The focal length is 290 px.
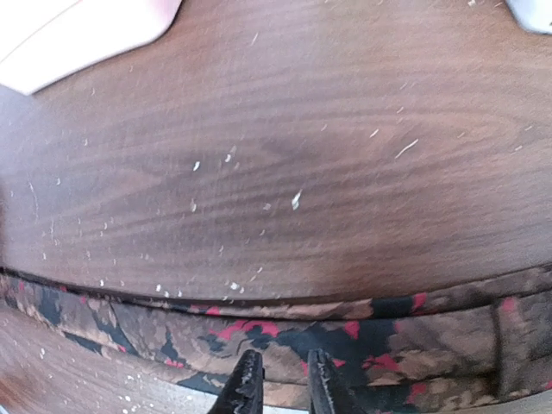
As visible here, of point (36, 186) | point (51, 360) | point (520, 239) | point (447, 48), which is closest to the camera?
point (520, 239)

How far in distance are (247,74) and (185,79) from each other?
0.052 m

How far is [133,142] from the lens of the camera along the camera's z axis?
19.6 cm

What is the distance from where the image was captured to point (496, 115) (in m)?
0.129

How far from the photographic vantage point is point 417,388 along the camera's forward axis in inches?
4.21

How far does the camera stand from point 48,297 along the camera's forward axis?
0.193 metres

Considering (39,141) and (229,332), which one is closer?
(229,332)

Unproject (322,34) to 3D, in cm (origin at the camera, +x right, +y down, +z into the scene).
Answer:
(2.8, -11.3, 17.1)

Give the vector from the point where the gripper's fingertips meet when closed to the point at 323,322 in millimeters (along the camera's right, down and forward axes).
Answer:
(19, 1, 39)

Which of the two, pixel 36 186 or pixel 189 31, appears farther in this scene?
pixel 36 186

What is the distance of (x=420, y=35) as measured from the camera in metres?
0.151

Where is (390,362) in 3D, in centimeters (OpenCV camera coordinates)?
(5.0, 7.1, 11.2)

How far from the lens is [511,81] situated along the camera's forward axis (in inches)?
5.07

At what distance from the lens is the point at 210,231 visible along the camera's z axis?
6.35 inches

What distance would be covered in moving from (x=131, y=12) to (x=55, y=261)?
0.217 metres

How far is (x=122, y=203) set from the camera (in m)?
0.186

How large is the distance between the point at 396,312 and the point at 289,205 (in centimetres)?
7.6

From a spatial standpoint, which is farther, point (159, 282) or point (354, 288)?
point (159, 282)

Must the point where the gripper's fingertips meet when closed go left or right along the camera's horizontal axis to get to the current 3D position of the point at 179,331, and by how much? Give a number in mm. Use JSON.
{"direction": "left", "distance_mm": 59}

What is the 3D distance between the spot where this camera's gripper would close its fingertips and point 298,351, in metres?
0.038

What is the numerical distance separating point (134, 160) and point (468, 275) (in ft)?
0.713

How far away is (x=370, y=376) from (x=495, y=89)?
0.170m

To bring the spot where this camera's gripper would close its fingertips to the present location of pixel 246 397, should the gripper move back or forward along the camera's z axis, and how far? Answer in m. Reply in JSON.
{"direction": "back", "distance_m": 0.026}

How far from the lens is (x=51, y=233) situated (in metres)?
0.208

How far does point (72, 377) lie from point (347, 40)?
32.6 centimetres

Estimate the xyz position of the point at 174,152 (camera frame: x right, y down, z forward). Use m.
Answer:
(-0.069, -0.034, 0.181)

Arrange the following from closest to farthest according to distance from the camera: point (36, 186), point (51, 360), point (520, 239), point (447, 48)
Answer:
point (520, 239)
point (447, 48)
point (51, 360)
point (36, 186)
